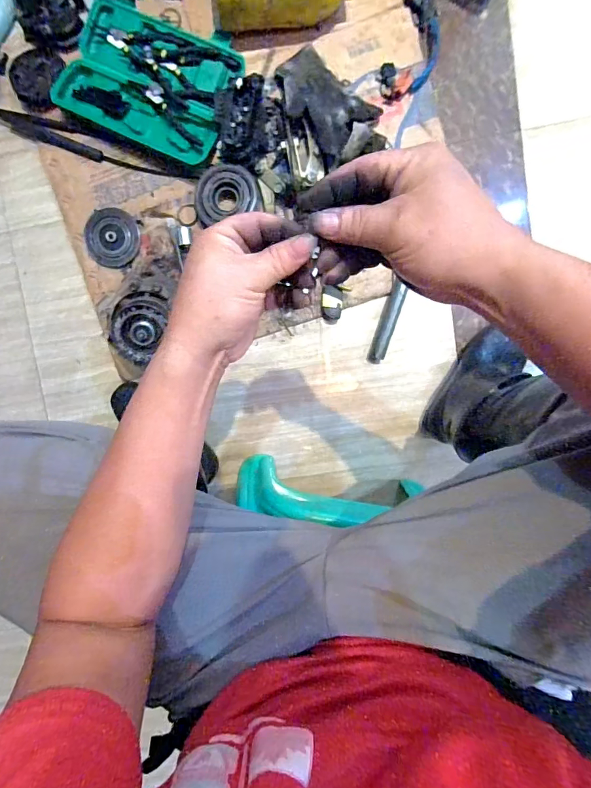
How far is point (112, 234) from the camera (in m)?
0.731
